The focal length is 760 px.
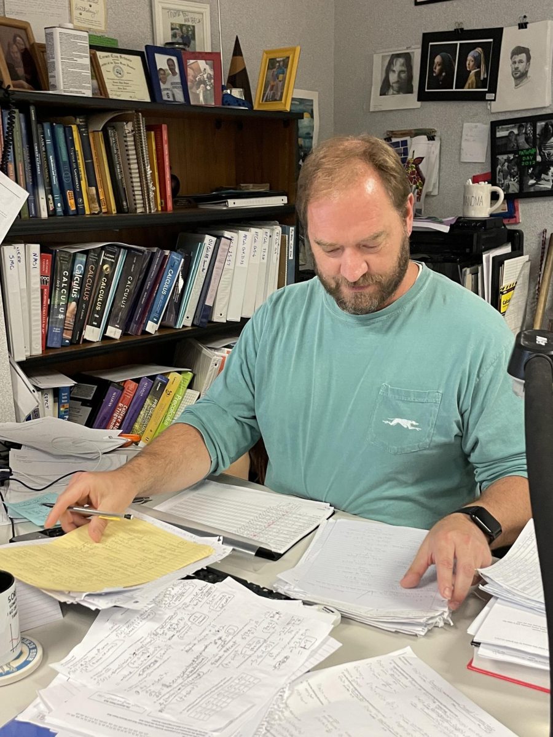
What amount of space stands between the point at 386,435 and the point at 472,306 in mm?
291

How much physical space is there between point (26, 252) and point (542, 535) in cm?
174

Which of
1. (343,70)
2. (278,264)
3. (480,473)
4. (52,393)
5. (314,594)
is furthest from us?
(343,70)

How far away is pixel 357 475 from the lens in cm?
142

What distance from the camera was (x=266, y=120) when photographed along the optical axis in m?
2.62

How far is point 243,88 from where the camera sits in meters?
2.60

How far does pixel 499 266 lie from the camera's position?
2588mm

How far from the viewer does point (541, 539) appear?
44 centimetres

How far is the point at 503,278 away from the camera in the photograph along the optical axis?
2.60m

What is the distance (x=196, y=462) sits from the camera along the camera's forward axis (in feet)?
4.70

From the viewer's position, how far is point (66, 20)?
2207 mm

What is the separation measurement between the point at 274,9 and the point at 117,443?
6.39ft

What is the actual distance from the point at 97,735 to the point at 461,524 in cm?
58

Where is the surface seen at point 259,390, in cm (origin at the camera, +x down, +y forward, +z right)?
(5, 158, -4)

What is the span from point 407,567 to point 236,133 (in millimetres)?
1992

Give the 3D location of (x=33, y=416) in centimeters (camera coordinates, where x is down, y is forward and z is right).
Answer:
(13, 201, -65)

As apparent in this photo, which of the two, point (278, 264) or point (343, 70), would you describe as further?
point (343, 70)

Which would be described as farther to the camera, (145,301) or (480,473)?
(145,301)

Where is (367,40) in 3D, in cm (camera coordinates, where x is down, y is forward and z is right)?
(-132, 304, 36)

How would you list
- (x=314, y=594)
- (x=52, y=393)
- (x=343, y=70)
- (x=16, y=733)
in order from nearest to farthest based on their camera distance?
(x=16, y=733) → (x=314, y=594) → (x=52, y=393) → (x=343, y=70)

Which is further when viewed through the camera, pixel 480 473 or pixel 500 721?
pixel 480 473

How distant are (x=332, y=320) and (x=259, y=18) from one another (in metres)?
1.75

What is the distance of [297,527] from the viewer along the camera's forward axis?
1.26m
